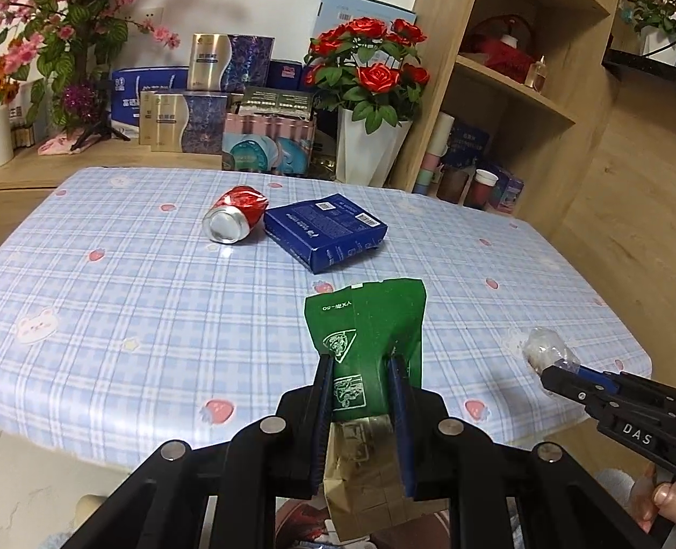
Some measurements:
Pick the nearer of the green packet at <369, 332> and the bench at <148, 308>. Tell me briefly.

The green packet is in front.

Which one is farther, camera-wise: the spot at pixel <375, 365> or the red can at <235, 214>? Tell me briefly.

The red can at <235, 214> sits farther back.

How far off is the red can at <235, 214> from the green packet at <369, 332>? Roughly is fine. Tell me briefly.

Roughly 34 centimetres in a straight line.

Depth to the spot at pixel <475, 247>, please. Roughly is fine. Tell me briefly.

It's about 62 centimetres away.

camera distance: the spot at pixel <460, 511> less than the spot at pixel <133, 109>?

yes

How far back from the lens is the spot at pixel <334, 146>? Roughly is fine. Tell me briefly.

About 91 centimetres.

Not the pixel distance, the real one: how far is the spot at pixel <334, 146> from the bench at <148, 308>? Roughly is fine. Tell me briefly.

It comes to 75 centimetres.

